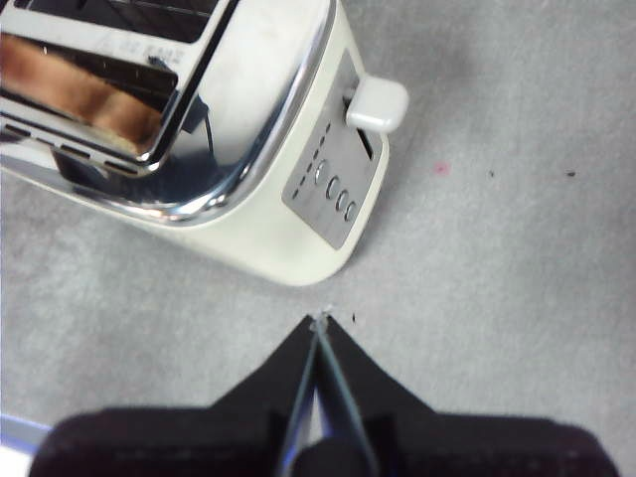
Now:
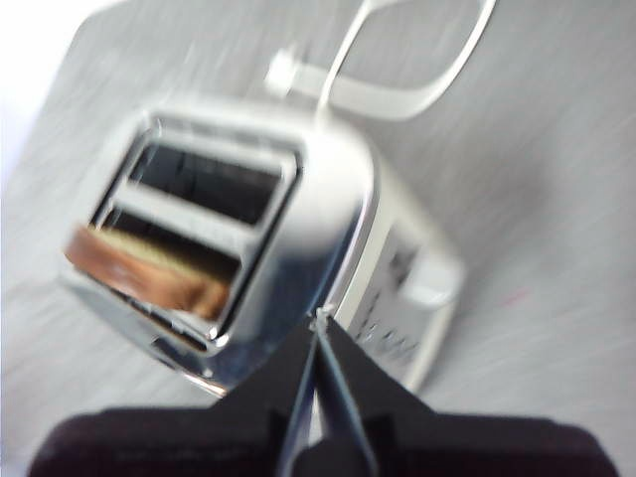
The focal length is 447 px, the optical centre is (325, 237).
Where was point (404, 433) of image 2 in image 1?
on the gripper
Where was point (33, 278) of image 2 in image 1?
out of view
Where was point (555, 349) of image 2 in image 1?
[472, 212]
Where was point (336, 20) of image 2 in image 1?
out of view
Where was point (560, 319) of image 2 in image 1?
[479, 186]
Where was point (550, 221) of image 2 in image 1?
[473, 96]
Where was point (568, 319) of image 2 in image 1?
[486, 185]
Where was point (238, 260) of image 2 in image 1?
[171, 75]
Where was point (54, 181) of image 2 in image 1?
out of view
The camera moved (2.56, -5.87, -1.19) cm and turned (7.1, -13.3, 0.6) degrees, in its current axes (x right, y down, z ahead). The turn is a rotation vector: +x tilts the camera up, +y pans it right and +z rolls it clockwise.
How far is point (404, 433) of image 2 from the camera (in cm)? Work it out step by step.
Match in image 1: it moves with the camera, so can't triangulate
Estimated depth ≈ 5.6 cm
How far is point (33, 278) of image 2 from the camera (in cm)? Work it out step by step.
Match in image 1: out of view, so can't triangulate
Estimated depth ≈ 69.1 cm
